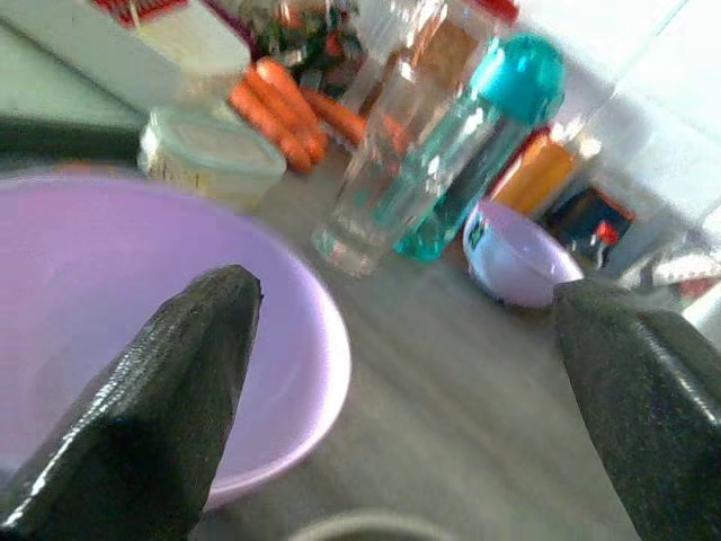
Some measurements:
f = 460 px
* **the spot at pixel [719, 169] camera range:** 526 mm.
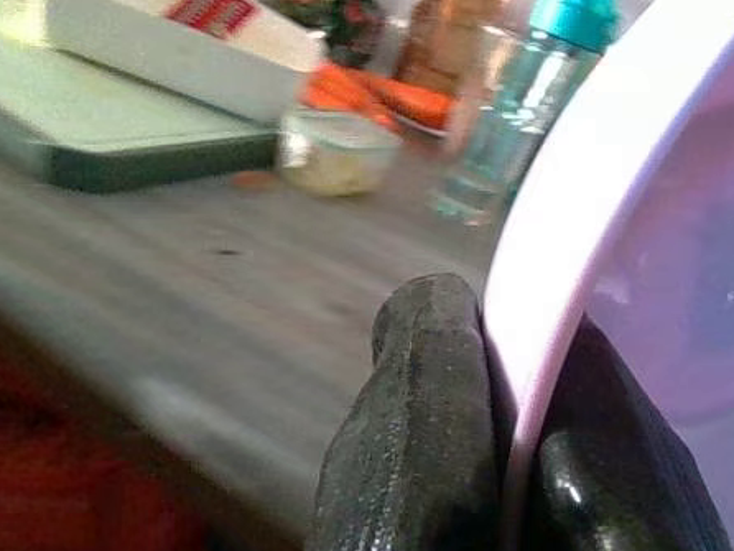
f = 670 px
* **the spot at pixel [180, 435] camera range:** 246 mm.
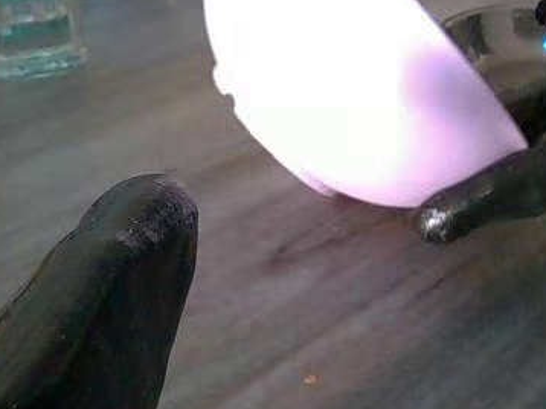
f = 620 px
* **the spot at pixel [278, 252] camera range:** 215 mm.
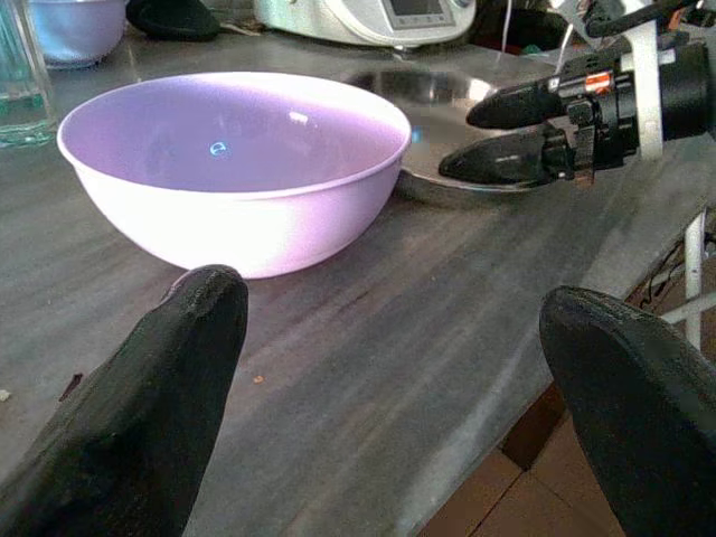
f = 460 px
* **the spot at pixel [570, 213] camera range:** 269 mm.
